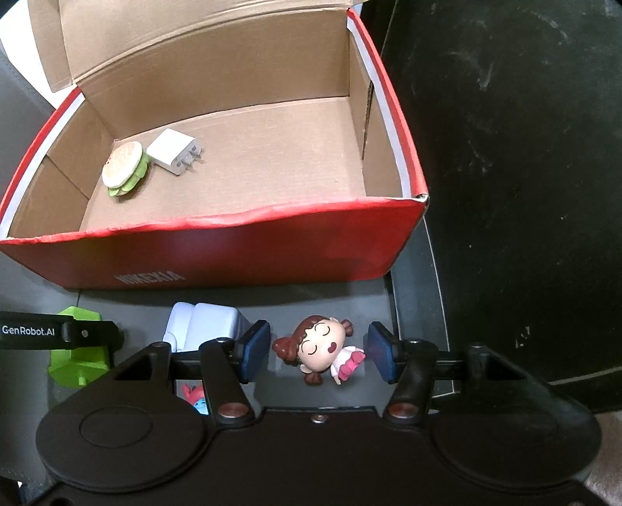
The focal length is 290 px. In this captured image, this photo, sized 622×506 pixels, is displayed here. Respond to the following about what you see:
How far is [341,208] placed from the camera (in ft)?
0.328

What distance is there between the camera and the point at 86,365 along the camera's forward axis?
0.138m

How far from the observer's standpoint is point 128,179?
0.212m

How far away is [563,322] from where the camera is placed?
0.293 ft

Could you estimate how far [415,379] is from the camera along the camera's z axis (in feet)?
0.240

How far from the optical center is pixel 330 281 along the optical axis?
0.644ft

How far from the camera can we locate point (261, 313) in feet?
0.626

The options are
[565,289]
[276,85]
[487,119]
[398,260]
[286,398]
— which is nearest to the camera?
[565,289]

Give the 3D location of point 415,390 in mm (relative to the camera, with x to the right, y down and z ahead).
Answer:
(23, 31, 67)

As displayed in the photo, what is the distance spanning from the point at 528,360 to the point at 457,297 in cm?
7.1

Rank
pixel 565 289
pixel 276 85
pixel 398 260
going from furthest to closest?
pixel 276 85 > pixel 398 260 > pixel 565 289

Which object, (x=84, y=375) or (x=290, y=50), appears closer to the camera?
(x=84, y=375)

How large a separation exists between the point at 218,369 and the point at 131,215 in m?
0.215

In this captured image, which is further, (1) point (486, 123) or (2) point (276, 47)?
(2) point (276, 47)

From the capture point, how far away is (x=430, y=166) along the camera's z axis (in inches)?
8.26

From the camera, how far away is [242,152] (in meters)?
0.244

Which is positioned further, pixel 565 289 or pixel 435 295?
pixel 435 295

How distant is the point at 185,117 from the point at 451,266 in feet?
0.966

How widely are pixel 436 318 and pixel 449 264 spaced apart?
37mm

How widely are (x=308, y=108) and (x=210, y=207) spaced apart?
141mm

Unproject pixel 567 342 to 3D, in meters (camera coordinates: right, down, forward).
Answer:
(0.097, 0.031, 0.086)

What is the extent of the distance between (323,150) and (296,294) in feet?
0.422

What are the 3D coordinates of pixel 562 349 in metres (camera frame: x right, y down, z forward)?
(0.097, 0.034, 0.088)
